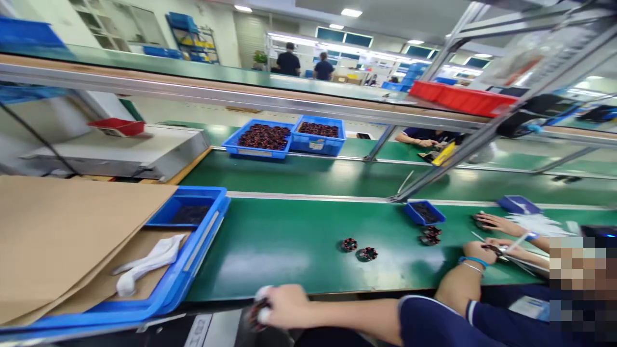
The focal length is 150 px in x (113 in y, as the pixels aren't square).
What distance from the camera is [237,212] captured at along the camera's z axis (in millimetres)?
573

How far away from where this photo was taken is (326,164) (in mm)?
1001

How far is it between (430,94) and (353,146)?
3.411ft

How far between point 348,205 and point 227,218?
19.49 inches

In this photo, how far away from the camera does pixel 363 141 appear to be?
1607 mm

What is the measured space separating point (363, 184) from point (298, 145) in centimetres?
52.7

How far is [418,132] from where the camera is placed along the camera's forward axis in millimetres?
1428

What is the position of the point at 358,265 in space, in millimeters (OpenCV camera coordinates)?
(161, 404, 518)

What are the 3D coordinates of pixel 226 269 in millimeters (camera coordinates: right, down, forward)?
(-246, 357, 440)

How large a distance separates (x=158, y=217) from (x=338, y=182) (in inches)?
29.45

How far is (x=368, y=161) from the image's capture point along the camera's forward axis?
1.06 metres

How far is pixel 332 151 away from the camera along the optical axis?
102.0 cm

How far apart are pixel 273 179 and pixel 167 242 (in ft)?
1.65

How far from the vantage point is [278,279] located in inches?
16.55

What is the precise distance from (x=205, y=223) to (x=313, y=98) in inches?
19.90

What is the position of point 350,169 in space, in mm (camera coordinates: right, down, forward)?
(241, -57, 937)

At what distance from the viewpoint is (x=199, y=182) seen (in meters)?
0.69

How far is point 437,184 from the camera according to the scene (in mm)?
1177
